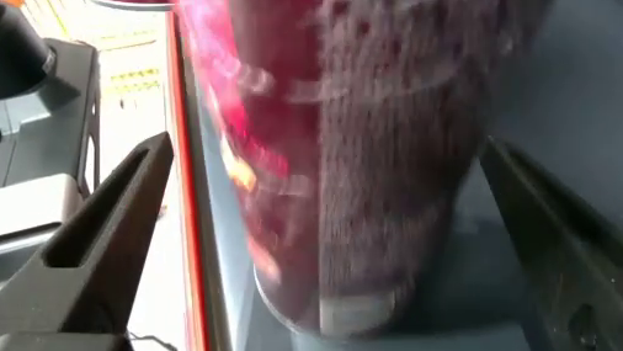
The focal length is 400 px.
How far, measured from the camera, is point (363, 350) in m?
0.16

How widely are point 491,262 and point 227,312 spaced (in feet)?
0.38

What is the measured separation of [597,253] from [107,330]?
0.10 metres

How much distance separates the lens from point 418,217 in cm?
10.3

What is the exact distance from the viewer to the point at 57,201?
277 mm

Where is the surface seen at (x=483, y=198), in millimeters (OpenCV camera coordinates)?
(82, 11, 196)

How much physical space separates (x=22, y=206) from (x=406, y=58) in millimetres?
306

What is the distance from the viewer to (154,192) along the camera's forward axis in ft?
0.35

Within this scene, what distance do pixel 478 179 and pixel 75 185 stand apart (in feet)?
0.90

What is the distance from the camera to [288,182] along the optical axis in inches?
3.57

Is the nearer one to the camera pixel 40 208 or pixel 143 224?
pixel 143 224

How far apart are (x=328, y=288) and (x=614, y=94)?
0.22m

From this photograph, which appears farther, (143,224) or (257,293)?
(257,293)

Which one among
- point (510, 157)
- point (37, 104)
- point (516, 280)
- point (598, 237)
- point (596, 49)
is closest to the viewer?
point (598, 237)

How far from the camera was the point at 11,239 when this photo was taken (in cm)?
26.8

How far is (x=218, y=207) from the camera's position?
0.20m

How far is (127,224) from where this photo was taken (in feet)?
0.29

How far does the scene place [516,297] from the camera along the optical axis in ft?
0.55

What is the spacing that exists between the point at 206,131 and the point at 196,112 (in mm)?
18

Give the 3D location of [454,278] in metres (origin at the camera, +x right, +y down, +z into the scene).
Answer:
(0.061, 0.044, 0.174)

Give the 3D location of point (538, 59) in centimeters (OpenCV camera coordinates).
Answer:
(14.2, -7.2, 25.1)

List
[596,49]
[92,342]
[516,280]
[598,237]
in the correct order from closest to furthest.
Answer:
[92,342] < [598,237] < [516,280] < [596,49]
